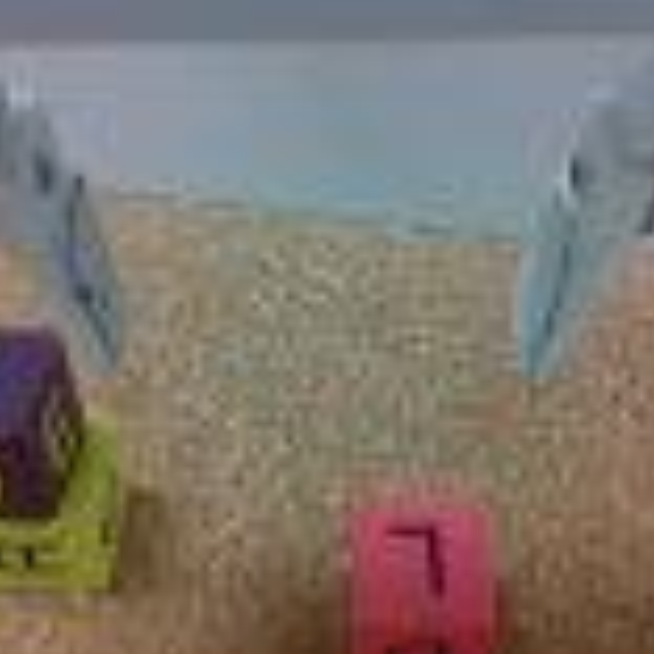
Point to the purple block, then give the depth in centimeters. [20, 406], 21 cm
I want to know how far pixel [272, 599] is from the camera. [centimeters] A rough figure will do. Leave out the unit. 24
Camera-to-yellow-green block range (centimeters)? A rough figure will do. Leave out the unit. 22
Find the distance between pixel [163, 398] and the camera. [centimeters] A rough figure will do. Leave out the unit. 29
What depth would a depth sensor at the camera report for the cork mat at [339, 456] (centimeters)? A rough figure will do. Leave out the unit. 27
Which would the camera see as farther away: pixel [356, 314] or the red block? pixel [356, 314]
